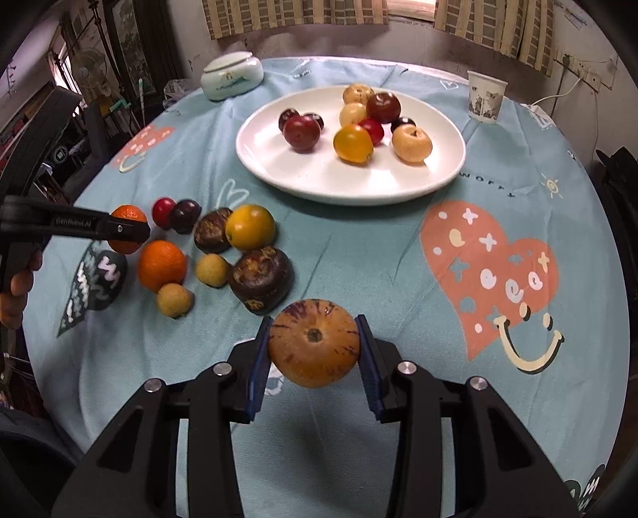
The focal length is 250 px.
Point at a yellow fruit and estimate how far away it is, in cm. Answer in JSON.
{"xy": [250, 227], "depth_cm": 17.5}
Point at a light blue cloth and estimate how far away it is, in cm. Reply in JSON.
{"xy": [379, 247], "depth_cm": 18.5}
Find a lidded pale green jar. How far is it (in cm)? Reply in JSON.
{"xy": [231, 78], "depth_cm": 35.6}
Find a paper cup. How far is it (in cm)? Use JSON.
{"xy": [485, 102], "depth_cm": 25.2}
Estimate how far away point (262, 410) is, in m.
0.136
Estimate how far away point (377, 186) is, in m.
0.213
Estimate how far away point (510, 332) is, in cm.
13.7
